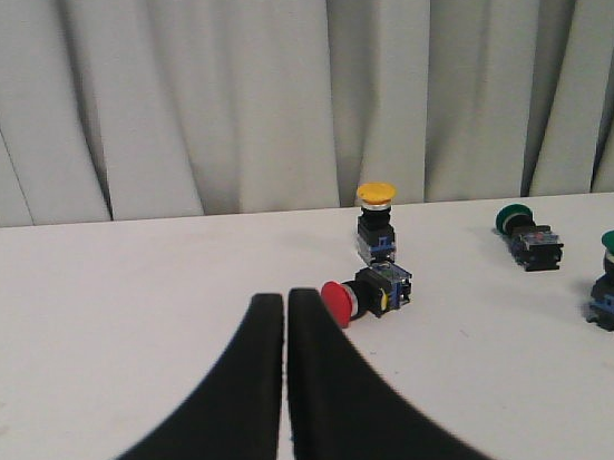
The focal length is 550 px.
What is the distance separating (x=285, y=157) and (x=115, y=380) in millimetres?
325

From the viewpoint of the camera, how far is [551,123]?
63.9cm

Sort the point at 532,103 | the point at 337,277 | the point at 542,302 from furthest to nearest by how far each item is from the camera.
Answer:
the point at 532,103 > the point at 337,277 > the point at 542,302

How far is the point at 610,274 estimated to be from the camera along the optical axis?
441 millimetres

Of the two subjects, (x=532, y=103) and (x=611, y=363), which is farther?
(x=532, y=103)

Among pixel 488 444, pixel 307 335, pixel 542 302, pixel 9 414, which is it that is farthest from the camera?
pixel 542 302

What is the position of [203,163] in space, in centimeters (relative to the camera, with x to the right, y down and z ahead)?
(-13.0, -8.4, 67.7)

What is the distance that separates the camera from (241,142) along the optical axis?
64.6 cm

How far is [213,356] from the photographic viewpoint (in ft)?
1.481

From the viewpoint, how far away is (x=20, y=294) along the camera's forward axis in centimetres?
55.4

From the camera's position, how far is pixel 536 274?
53.3 centimetres

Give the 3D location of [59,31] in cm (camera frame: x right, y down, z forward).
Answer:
(-26.9, -21.6, 58.1)

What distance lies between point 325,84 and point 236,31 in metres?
0.113

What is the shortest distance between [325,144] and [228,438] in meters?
0.594

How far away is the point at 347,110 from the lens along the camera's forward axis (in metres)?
0.646

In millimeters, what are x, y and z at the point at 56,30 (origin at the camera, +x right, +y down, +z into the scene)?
(-271, -216, 578)

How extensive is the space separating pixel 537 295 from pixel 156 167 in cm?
43.7

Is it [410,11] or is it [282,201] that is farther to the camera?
[282,201]

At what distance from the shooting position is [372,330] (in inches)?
18.47

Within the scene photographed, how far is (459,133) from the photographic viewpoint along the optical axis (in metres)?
0.647

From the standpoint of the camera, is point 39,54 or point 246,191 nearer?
point 39,54

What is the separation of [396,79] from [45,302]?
43.0cm

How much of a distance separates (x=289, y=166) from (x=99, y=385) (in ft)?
1.095
